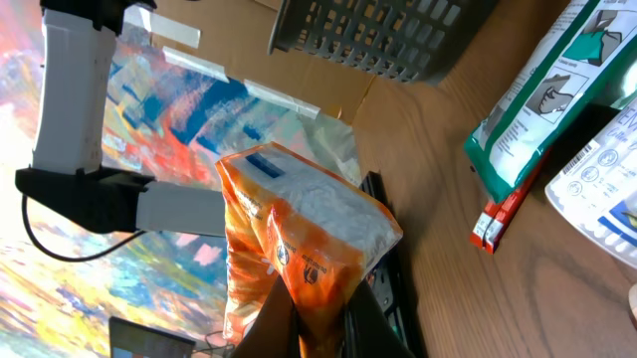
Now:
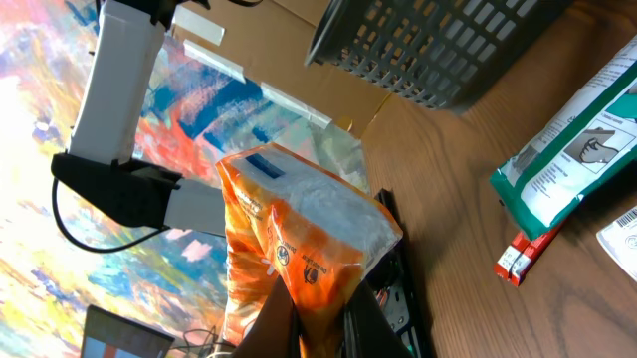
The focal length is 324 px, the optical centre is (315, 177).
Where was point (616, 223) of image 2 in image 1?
[562, 172]
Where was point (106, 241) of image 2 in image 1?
[120, 253]
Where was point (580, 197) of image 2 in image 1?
[540, 151]
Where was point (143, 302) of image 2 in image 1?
[165, 310]
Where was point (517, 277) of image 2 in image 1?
[490, 245]
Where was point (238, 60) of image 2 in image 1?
[218, 60]
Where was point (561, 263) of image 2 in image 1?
[532, 224]
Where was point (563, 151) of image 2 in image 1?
[525, 105]
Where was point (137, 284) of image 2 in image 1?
[156, 293]
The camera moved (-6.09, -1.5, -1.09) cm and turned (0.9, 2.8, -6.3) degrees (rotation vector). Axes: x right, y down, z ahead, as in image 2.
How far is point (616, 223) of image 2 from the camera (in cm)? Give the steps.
Match in image 1: (562, 172)
Lens distortion: small
Corrected for the turn = (562, 172) rotated by (-0.9, -2.8, 6.3) degrees = (537, 203)
Disparity in x = 537 - 616 = -79 px
Pixels from centre = 537 - 315 = 222 px
Depth = (focal length · move right - pixels from centre · move ahead) / disparity = (324 · (-6.09) - 222 · (-1.09)) / (-79) = (-1973.16 - (-241.98)) / (-79) = -1731.18 / (-79) = 21.9 cm
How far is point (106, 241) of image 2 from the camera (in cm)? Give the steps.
Match in image 1: (120, 253)
Lens distortion: small
Corrected for the turn = (120, 253) rotated by (-0.9, -2.8, 6.3) degrees = (89, 237)
Disparity in x = 89 - 106 = -17 px
Pixels from centre = 89 - 315 = -226 px
Depth = (focal length · move right - pixels from centre · move ahead) / disparity = (324 · (-6.09) - (-226) · (-1.09)) / (-17) = (-1973.16 - 246.34) / (-17) = -2219.5 / (-17) = 130.6 cm
